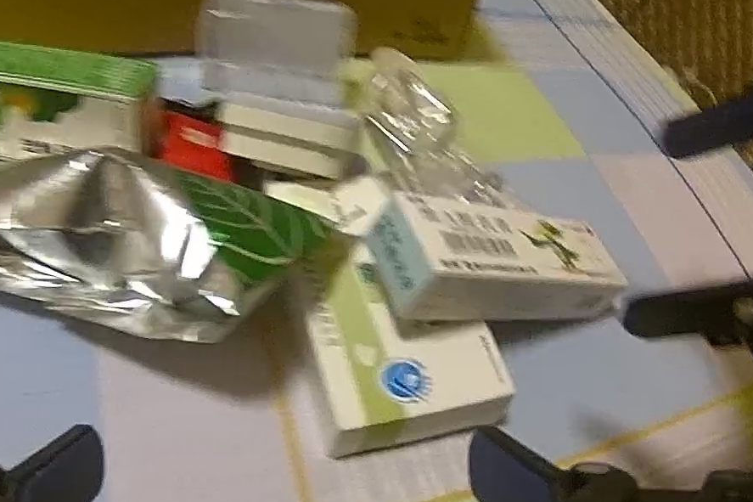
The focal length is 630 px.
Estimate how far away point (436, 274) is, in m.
0.218
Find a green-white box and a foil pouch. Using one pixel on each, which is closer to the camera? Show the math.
Green-white box: pixel (19, 100), depth ≈ 28.4 cm
Foil pouch: pixel (113, 239), depth ≈ 23.7 cm
Comparison: 23.7 < 28.4
Answer: foil pouch
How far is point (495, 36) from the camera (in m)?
0.455
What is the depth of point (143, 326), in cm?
23.2
